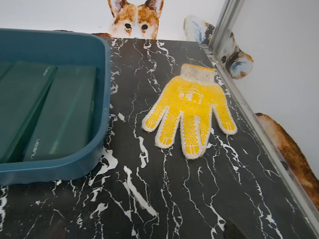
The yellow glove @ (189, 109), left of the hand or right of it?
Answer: Right.
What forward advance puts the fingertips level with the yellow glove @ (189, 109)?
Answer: 22.2 cm.
